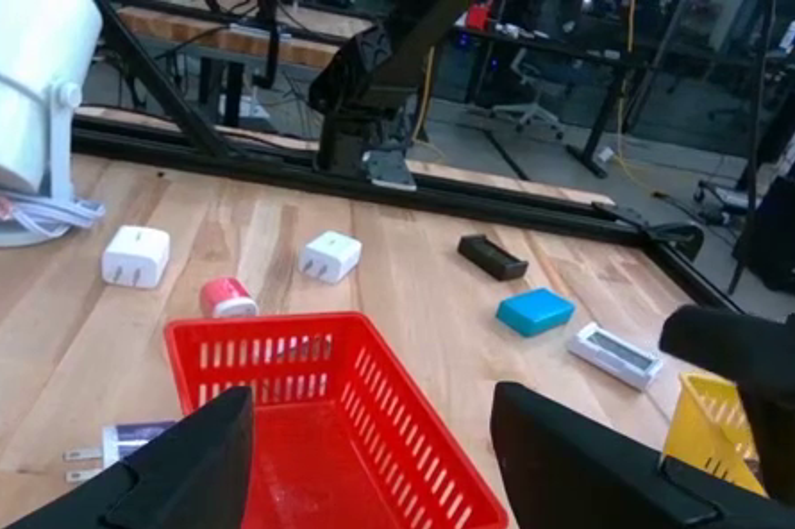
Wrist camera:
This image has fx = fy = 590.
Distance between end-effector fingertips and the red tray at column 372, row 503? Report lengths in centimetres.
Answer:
19.6cm.
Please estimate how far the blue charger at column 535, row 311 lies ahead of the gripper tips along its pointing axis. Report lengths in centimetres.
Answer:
34.5cm.
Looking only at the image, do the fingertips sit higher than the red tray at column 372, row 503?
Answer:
Yes.
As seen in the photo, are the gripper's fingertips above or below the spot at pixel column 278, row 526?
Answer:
Above.
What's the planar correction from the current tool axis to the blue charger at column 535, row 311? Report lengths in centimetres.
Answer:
Right 15.3cm / down 10.6cm.
